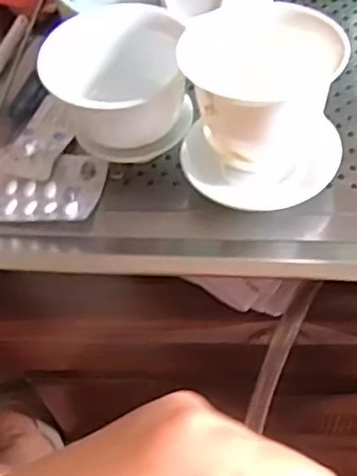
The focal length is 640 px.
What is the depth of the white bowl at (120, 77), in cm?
39.8
